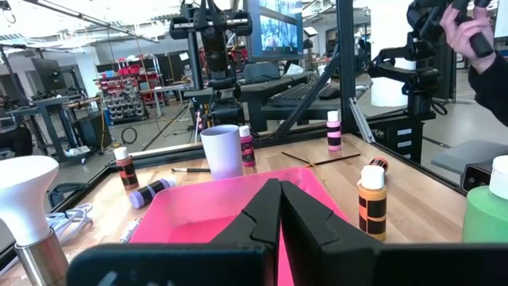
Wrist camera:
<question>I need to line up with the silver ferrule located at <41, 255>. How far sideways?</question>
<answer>The left/right displacement of the silver ferrule located at <41, 255> relative to the tool tip is 26.9 cm left.</answer>
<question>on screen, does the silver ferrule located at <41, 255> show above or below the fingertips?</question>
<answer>In the camera image, the silver ferrule located at <41, 255> is below the fingertips.</answer>
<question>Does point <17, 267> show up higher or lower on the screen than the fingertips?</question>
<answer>In the image, point <17, 267> appears lower than the fingertips.</answer>
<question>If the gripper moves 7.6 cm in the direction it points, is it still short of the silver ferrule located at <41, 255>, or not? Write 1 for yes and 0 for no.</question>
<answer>1</answer>
